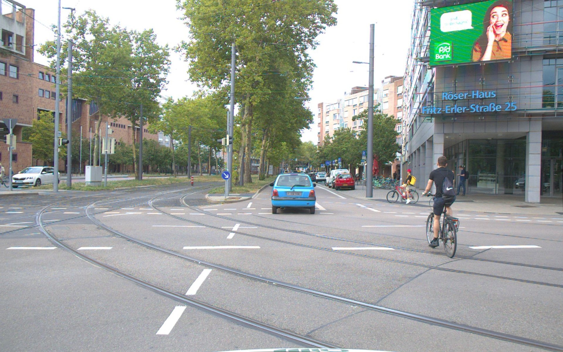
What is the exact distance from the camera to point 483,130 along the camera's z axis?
92.1 feet

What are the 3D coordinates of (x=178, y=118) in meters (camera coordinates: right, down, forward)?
(-17.20, -8.33, 75.78)

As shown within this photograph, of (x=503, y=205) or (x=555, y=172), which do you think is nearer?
(x=503, y=205)

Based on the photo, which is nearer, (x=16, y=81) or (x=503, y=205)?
(x=503, y=205)

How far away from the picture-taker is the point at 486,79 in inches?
1103

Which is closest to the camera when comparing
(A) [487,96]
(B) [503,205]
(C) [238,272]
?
(C) [238,272]

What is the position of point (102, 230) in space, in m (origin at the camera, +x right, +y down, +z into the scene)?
(-4.83, 1.43, 12.42)

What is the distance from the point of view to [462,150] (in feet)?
115

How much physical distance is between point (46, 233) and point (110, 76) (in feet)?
89.5

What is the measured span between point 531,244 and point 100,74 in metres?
34.9

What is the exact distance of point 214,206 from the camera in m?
20.2

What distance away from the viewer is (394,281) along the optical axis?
6.89 metres

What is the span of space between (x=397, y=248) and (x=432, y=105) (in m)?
20.1

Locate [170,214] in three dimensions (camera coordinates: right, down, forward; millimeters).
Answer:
(-4143, 1417, 16930)

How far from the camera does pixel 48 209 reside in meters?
18.4

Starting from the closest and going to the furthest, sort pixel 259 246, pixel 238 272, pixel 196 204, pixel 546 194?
pixel 238 272 < pixel 259 246 < pixel 196 204 < pixel 546 194

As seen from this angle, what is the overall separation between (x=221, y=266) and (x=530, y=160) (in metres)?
24.3

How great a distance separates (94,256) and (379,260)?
17.3ft

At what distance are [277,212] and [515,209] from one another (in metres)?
13.9

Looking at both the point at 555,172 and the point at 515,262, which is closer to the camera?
the point at 515,262

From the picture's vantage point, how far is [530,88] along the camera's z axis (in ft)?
88.4

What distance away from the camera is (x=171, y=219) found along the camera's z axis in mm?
15216

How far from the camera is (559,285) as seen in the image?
6.95m
